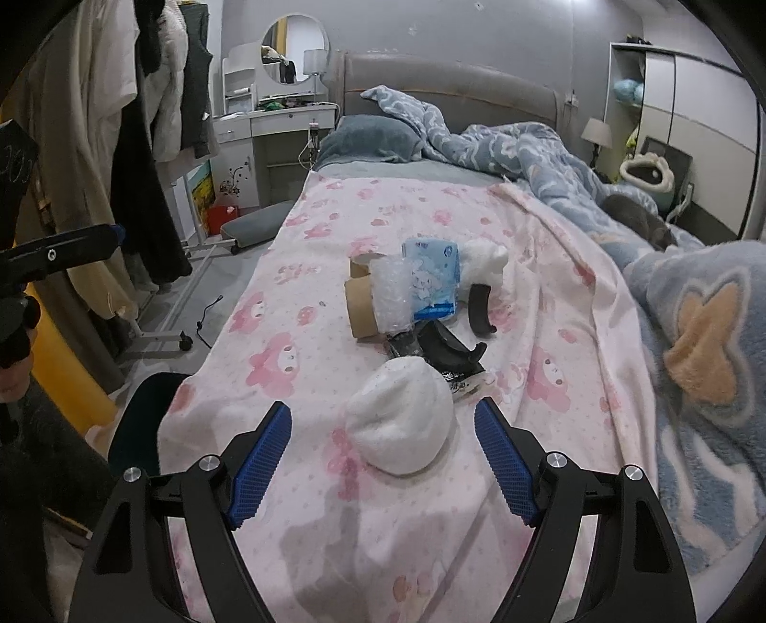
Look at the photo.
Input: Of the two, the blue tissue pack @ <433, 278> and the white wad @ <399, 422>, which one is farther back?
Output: the blue tissue pack
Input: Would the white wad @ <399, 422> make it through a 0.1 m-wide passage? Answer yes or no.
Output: yes
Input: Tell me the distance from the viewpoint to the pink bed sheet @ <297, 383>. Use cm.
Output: 21.6 cm
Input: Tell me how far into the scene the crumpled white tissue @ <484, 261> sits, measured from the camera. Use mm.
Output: 270 mm
